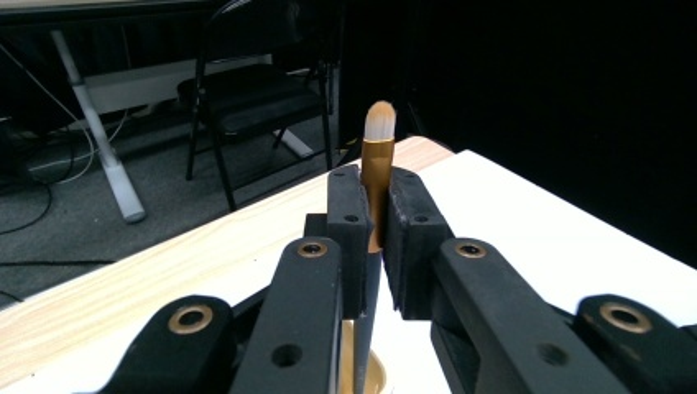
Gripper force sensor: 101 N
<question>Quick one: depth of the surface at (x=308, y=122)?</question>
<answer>about 187 cm</answer>
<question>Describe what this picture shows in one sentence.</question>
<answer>A black robotic gripper holds a small brush upright above a table with a white surface and a light wood-look edge, with a black folding chair on a grey carpet behind it.</answer>
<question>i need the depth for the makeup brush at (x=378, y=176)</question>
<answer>about 10 cm</answer>
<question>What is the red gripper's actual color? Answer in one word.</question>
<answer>Black</answer>
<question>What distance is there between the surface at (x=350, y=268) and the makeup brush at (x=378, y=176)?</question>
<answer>about 3 cm</answer>
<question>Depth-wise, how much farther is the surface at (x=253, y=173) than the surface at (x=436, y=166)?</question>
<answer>about 98 cm</answer>
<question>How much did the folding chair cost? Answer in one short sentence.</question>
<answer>I can't tell its price from the photo.</answer>
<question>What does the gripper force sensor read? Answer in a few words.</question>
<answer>101 N</answer>
